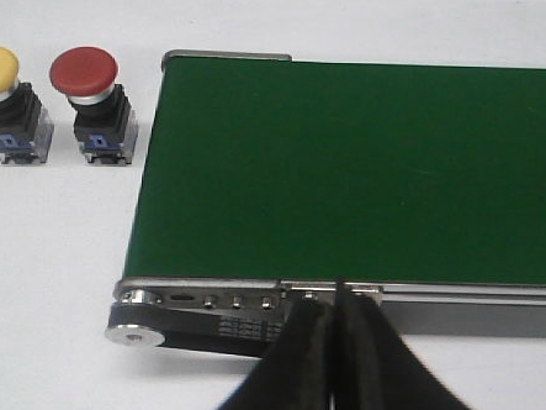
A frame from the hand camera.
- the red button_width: 0.037 meters.
